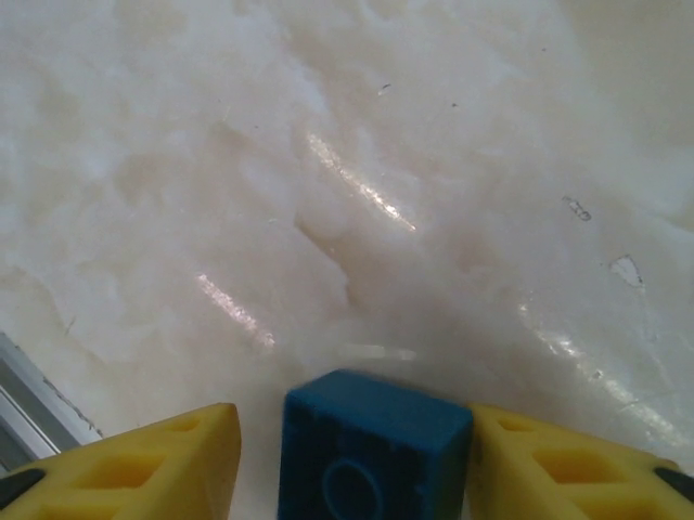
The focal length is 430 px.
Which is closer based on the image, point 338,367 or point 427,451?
point 427,451

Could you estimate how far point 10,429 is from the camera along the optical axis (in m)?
0.124

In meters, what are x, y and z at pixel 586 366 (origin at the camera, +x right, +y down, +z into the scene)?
(0.051, 0.022, 0.090)

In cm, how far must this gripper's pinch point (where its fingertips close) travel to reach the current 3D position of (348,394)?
0.7

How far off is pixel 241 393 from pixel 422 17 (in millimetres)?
101

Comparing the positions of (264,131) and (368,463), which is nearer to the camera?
(368,463)

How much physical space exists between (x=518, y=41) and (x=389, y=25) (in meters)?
0.029

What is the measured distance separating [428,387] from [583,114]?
6.8 cm

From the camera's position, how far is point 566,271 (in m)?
0.090

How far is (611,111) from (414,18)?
4.7 cm

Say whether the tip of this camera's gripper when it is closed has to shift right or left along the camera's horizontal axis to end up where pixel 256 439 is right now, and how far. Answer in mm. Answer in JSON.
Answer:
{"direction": "left", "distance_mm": 24}

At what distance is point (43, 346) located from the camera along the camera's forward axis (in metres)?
0.123

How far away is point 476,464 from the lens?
0.082m

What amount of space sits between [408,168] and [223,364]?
0.067 meters

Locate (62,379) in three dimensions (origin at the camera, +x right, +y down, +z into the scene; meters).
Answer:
(-0.082, 0.033, 0.122)

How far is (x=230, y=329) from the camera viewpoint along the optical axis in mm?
109

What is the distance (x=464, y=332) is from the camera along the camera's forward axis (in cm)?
9.6

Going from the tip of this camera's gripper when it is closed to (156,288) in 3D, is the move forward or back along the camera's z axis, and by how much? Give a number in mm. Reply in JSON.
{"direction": "forward", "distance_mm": 21}

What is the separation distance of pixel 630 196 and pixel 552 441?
0.052 metres

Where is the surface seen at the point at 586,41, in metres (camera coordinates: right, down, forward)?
(0.050, -0.047, 0.089)

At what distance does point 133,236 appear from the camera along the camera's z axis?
115mm

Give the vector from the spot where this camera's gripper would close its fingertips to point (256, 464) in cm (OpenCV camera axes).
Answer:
(-2.4, 1.6, 1.5)

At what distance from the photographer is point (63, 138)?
0.120 m

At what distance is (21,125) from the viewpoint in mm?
124

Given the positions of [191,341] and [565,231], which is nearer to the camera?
[565,231]
